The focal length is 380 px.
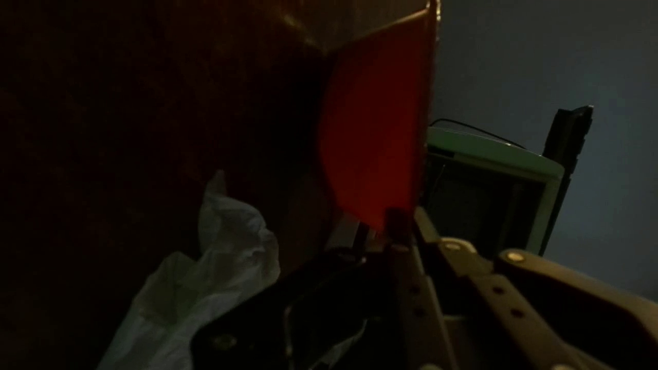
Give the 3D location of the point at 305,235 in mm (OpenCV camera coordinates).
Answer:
(-19, 35, 270)

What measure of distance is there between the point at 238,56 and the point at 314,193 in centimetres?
14.2

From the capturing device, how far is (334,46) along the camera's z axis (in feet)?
0.727

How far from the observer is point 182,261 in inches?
5.04

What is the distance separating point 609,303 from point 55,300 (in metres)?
0.138

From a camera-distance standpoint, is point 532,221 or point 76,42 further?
point 532,221

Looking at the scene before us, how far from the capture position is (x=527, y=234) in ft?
1.444

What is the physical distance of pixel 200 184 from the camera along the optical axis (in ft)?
0.436

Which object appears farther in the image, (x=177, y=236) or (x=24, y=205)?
(x=177, y=236)

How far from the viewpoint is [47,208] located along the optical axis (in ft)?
0.268

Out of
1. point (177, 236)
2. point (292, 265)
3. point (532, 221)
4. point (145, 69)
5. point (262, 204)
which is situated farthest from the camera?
point (532, 221)

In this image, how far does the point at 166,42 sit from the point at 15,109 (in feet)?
0.136

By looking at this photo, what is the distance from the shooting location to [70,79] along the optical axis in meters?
0.079

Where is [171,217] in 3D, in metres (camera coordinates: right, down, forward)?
(-0.052, 0.010, 0.122)

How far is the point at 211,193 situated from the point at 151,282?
1.42 inches

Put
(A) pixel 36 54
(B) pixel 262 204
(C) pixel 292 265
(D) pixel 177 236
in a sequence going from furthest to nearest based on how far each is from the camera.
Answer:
(C) pixel 292 265, (B) pixel 262 204, (D) pixel 177 236, (A) pixel 36 54

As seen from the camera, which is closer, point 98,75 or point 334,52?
point 98,75

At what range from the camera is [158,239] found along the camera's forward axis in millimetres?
119

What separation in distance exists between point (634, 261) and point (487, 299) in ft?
6.994

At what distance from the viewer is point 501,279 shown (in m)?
0.101

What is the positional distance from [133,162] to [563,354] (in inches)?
4.29

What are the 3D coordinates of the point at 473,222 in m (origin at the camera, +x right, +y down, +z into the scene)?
(0.192, 0.049, 0.513)

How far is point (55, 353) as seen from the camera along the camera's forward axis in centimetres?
9.4
